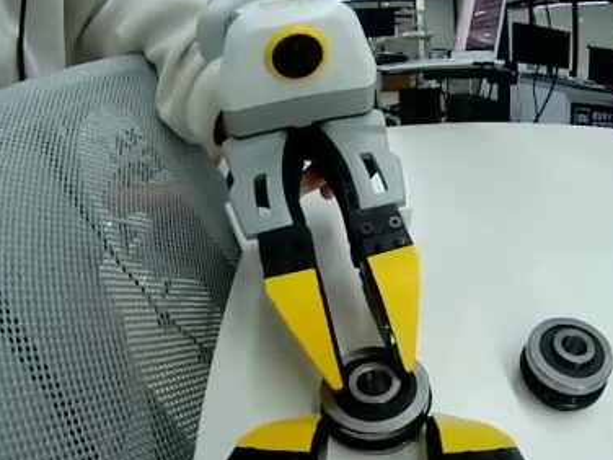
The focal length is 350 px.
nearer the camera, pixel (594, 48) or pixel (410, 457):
pixel (410, 457)
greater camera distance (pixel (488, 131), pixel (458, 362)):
pixel (488, 131)
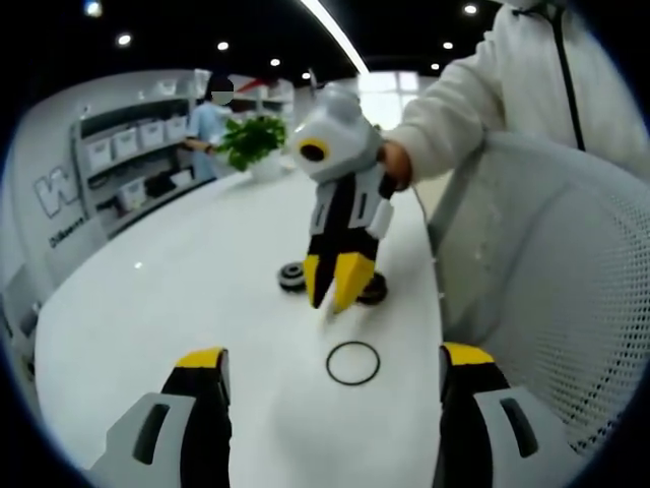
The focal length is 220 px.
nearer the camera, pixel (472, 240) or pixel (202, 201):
pixel (472, 240)
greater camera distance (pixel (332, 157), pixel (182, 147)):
pixel (182, 147)
